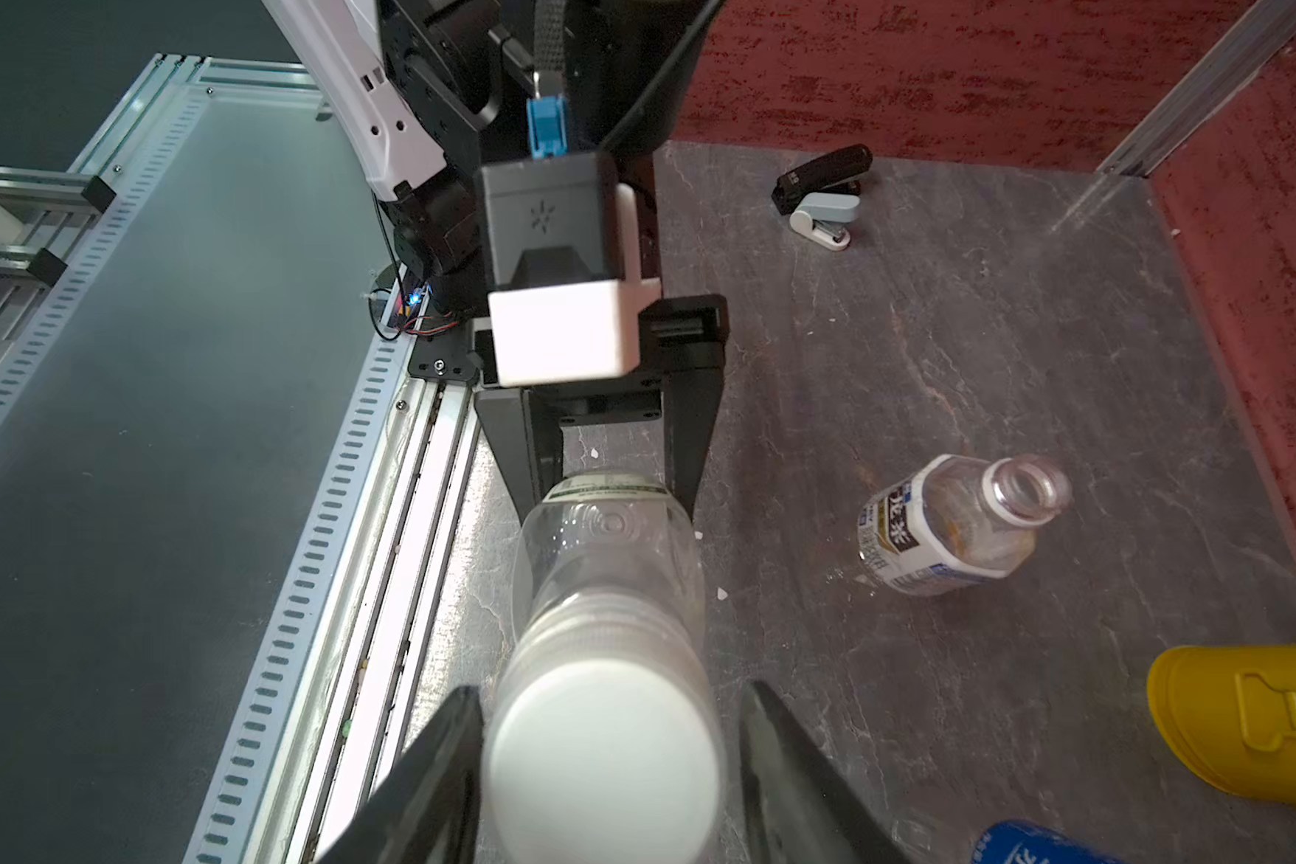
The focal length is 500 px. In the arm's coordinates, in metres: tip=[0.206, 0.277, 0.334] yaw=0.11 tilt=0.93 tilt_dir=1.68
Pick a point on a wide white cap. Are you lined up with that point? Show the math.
Wide white cap: at (603, 766)
Where the gripper would land if lowered straight down: (608, 715)
Gap right in the image ~ -0.002 m
Gap up in the image ~ -0.005 m
Image right, in the arm's axes = (cos(yaw), sin(yaw)) = (cos(0.11), sin(0.11)) = (0.994, 0.110)
Image up, in the arm's axes = (-sin(yaw), cos(yaw)) = (-0.110, 0.994)
Move = gap right * image right + gap up * image up = -0.002 * (0.994, 0.110) + (-0.005) * (-0.110, 0.994) = (-0.001, -0.005) m
Target = tip + move = (0.206, 0.277) + (-0.001, -0.005) = (0.205, 0.272) m
Distance to move = sqrt((-0.001)**2 + (-0.005)**2) = 0.005 m
Lined up (within 0.02 m)? 0.005 < 0.02, so yes
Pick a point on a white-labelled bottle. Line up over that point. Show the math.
White-labelled bottle: at (946, 535)
Where the gripper would land if lowered straight down: (608, 715)
Gap right in the image ~ 0.175 m
Gap up in the image ~ 0.075 m
Image right, in the arm's axes = (cos(yaw), sin(yaw)) = (cos(0.11), sin(0.11)) = (0.994, 0.110)
Image up, in the arm's axes = (-sin(yaw), cos(yaw)) = (-0.110, 0.994)
Move = gap right * image right + gap up * image up = 0.175 * (0.994, 0.110) + 0.075 * (-0.110, 0.994) = (0.166, 0.094) m
Target = tip + move = (0.206, 0.277) + (0.166, 0.094) = (0.372, 0.371) m
Distance to move = sqrt(0.166**2 + 0.094**2) = 0.191 m
Lined up before the move (within 0.02 m)? 0.191 >= 0.02, so no
